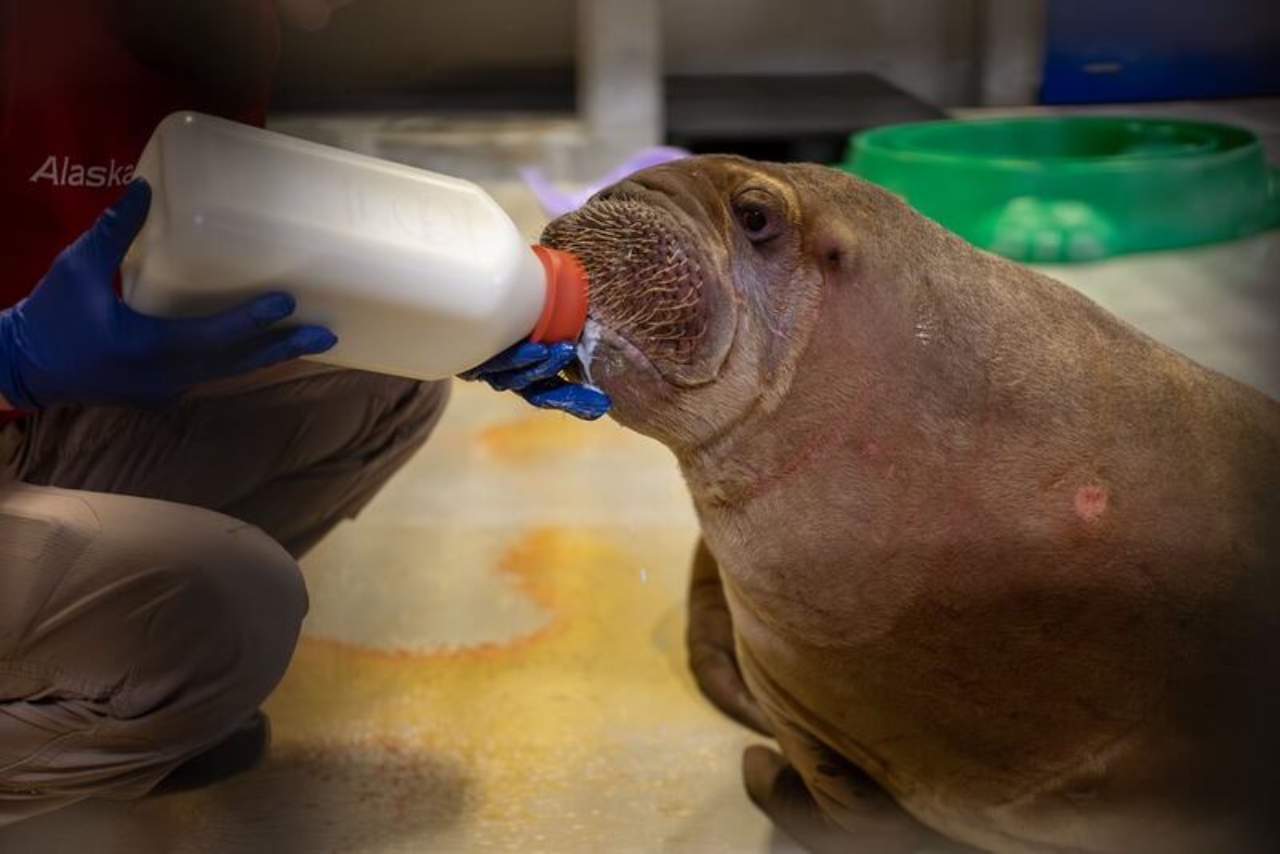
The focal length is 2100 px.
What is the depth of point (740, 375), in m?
1.44
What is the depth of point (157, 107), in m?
1.18
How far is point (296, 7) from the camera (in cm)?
120.9
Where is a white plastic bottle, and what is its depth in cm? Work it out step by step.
Position in the image: (343, 250)
Edges: (138, 173), (583, 314)
Size in the image = sqrt((583 - 138)**2 + (314 - 173)**2) = 467 px
Real size ~ 27.0 cm
Distance from the camera = focal length * real size / size in the image = 2100 * 27.0 / 467 = 121.4 cm
